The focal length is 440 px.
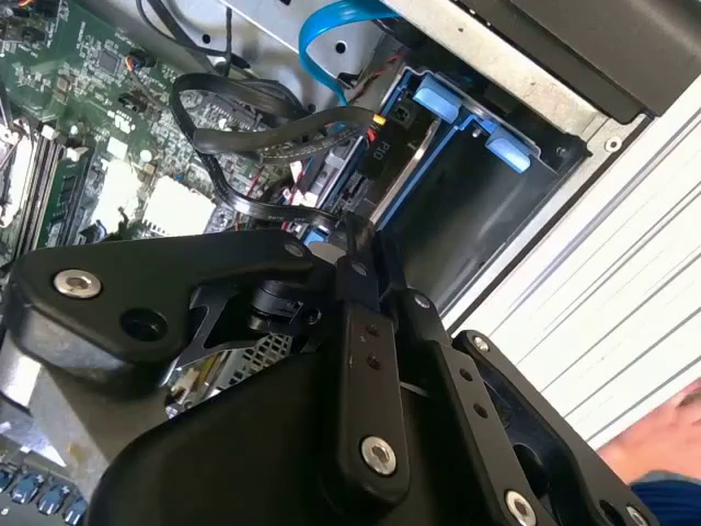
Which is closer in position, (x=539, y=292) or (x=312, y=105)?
(x=312, y=105)

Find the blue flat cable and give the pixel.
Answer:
(324, 18)

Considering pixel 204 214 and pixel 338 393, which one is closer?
pixel 338 393

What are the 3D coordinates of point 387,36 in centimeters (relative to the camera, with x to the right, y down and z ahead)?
(1.7, -10.0, 19.3)

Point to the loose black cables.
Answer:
[251,132]

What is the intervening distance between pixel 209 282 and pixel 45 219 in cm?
31.1

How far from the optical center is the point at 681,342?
0.35m

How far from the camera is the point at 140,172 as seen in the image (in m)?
0.32

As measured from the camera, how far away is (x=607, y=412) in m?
0.40

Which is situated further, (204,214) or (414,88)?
(204,214)

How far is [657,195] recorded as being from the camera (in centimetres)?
30.3

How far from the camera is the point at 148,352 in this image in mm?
68

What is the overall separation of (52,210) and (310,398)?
1.086 feet

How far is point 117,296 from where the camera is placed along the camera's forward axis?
0.242ft

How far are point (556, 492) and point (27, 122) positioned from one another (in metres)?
0.39

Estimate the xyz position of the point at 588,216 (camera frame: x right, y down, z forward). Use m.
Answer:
(0.177, -0.033, 0.318)

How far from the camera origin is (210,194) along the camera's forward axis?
0.32 m

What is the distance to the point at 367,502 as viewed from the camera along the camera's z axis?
2.40 inches

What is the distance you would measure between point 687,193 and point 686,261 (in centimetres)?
5.5
